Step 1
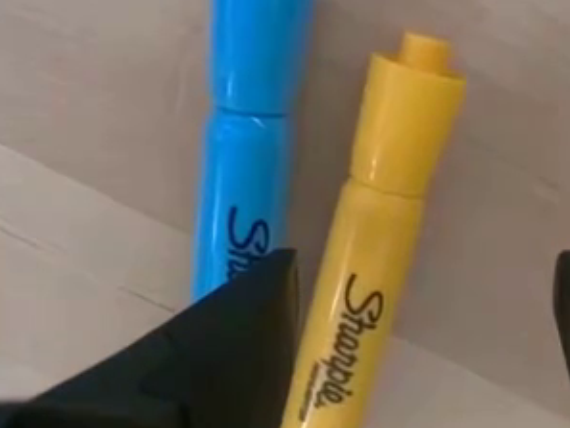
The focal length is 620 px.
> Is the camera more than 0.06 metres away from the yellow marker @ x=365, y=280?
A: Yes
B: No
A
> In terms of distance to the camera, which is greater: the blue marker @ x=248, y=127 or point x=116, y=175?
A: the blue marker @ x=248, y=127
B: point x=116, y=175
B
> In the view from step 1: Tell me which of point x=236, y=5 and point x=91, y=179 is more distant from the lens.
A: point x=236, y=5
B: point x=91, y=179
B
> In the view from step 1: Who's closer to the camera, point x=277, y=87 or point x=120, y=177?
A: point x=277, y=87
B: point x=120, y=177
A
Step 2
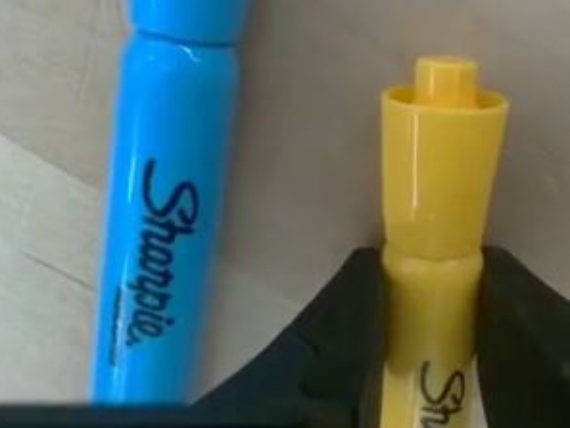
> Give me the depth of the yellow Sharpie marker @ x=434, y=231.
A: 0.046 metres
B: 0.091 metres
B
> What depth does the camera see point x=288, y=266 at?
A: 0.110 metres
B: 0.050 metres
A
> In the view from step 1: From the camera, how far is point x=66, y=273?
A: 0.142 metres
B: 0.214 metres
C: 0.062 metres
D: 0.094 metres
A
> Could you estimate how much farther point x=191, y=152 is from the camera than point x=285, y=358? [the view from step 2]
0.022 metres
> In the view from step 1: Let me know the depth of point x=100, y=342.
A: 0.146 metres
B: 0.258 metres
A
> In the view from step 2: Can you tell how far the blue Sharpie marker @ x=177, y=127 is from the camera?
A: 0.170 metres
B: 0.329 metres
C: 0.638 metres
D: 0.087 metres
D
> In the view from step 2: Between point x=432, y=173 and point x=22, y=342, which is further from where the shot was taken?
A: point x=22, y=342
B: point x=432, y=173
A
